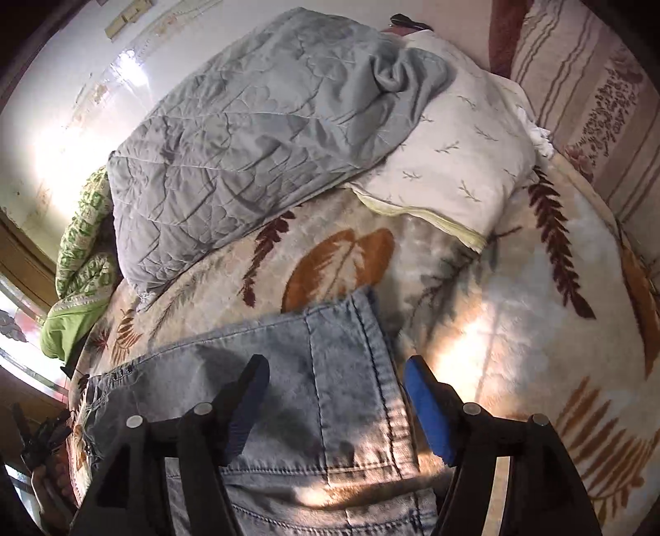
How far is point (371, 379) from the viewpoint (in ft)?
0.582

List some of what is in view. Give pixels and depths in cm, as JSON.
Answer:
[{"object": "pants", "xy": [338, 371], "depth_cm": 19.0}, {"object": "cream pillow", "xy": [449, 169], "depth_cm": 20.3}]

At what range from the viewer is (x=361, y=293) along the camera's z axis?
22.0cm

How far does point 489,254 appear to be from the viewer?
198mm

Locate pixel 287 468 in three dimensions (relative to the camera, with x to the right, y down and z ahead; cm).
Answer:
(-3.5, 13.3, 15.3)

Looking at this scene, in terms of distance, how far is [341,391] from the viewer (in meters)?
0.180

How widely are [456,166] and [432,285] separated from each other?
0.385 ft

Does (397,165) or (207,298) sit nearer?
(397,165)

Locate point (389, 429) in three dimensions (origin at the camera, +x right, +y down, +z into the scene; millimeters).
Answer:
(37, 94, 151)

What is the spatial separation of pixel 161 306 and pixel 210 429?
16.74 inches

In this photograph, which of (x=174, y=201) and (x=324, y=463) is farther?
(x=174, y=201)

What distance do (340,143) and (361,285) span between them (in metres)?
0.156

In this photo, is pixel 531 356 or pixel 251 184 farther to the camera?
pixel 251 184

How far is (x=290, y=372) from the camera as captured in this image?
20.5 cm

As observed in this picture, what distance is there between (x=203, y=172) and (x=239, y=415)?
31.1cm

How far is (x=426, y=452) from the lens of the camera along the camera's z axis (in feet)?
0.477

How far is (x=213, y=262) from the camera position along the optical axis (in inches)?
14.27

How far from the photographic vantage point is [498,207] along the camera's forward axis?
18.5 centimetres
